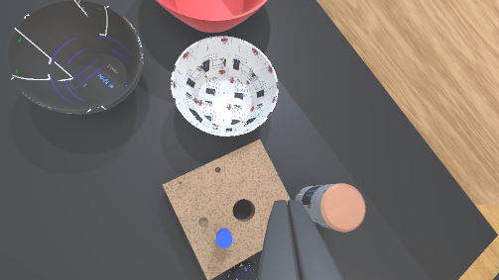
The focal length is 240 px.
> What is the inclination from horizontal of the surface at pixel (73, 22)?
Around 59 deg.
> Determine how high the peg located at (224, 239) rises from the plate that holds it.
Around 37 millimeters.
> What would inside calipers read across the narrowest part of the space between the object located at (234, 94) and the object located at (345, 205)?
Around 133 millimeters.
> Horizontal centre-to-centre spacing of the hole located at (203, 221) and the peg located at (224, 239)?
Around 38 millimeters.
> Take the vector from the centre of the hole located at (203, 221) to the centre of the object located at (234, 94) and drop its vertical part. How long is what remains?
Around 220 millimeters.
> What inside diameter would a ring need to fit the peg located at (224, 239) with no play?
Around 23 millimeters.
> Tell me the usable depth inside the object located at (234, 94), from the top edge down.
Around 64 millimeters.
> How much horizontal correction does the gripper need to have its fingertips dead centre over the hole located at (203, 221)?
Around 68 millimeters.
